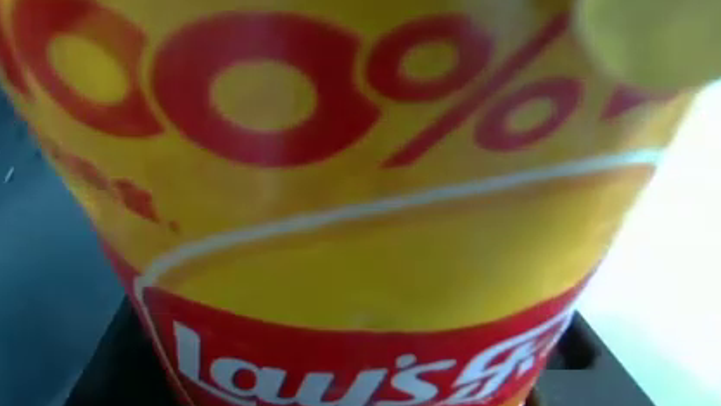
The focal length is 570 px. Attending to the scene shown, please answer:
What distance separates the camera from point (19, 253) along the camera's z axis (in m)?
0.355

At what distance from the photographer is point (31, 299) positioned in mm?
333

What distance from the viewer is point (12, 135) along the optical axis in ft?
1.243

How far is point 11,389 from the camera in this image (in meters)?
0.296

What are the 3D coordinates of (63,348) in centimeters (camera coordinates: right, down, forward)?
(-17.3, 8.5, 31.1)

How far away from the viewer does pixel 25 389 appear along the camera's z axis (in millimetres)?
296

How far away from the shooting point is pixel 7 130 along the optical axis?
375 mm

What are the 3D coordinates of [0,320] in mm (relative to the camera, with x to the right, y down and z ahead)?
(-221, 72, 324)

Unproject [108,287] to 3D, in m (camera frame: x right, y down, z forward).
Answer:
(-0.156, 0.052, 0.336)

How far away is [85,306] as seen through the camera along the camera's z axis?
0.328 m

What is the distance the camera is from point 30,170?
15.58 inches

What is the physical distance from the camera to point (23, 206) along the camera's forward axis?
381mm
